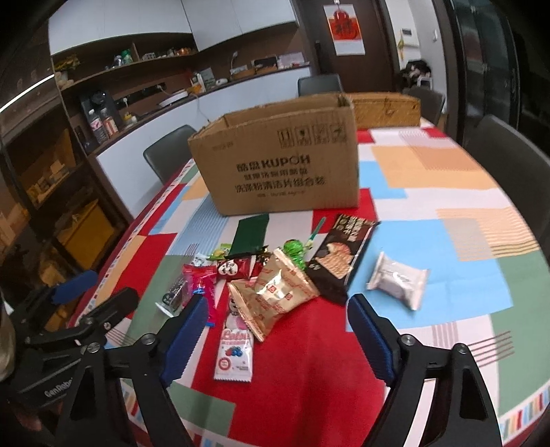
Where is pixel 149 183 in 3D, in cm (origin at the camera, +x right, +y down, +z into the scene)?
(-73.7, -30.6, 102.1)

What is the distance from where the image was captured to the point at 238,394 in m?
0.155

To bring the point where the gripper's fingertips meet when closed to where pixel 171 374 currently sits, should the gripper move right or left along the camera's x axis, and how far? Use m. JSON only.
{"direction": "left", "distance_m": 0.043}

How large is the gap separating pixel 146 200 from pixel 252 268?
1.071 meters

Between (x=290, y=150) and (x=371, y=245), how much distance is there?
0.153 m

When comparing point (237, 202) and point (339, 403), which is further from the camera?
point (237, 202)

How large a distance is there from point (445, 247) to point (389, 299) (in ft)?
0.366

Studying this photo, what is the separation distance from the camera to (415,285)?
17.0 centimetres

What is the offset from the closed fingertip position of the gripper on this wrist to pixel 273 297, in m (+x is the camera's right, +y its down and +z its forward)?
(-0.005, 0.019, 0.060)

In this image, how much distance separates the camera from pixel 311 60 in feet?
5.104

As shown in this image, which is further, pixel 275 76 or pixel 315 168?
pixel 275 76

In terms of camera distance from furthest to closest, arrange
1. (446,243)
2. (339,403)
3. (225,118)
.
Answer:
(225,118) > (446,243) > (339,403)

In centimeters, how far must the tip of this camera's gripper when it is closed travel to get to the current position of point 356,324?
5.1

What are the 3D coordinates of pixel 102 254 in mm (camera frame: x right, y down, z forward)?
(-929, 93, 835)

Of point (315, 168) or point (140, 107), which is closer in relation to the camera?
point (315, 168)

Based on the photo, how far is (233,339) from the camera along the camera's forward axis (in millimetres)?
188

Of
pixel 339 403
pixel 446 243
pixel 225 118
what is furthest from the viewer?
pixel 225 118

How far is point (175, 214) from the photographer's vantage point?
420mm

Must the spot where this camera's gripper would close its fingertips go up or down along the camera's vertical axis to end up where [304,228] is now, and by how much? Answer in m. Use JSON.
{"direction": "up", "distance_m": 0.049}

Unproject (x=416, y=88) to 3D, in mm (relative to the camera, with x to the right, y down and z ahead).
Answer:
(620, -662, 618)

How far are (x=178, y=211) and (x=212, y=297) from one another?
271 mm

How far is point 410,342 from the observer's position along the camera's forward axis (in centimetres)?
6.6

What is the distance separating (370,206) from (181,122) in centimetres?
145.8

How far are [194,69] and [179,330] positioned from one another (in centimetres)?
271.6

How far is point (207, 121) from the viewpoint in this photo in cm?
151.1

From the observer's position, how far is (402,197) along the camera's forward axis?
288mm

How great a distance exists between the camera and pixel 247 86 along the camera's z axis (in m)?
1.657
